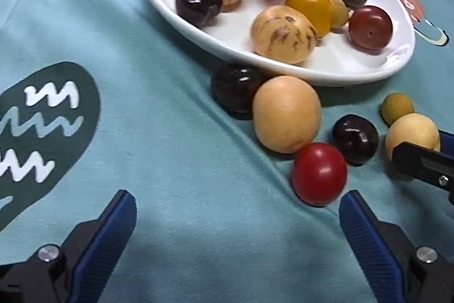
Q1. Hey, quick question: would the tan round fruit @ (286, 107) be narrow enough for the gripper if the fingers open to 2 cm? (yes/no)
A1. No.

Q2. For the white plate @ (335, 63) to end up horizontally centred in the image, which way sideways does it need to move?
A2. left

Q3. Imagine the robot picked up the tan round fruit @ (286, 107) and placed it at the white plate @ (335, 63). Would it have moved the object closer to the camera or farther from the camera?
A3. farther

